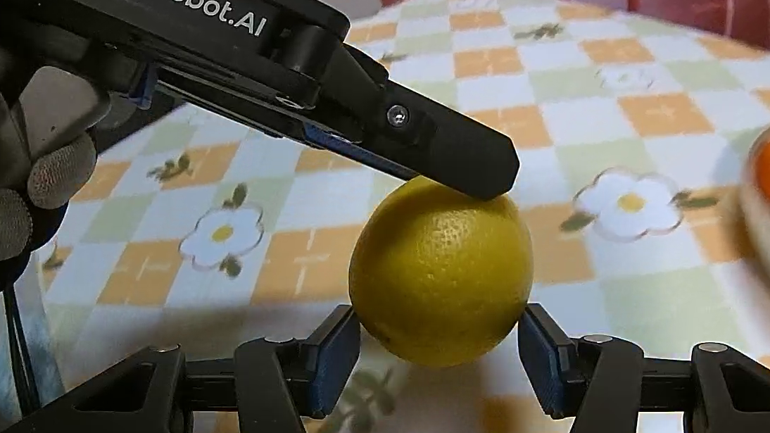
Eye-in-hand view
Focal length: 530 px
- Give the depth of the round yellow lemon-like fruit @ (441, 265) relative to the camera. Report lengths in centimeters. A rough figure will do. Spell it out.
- twelve centimetres
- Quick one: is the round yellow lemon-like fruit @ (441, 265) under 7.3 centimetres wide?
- yes
